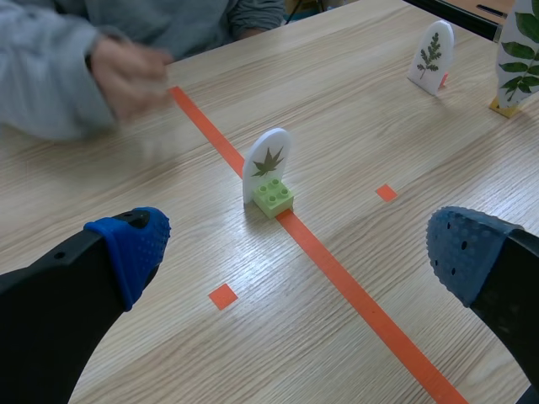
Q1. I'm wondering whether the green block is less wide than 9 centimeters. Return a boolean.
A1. true

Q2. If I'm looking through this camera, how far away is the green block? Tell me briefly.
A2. Around 35.1 centimeters.

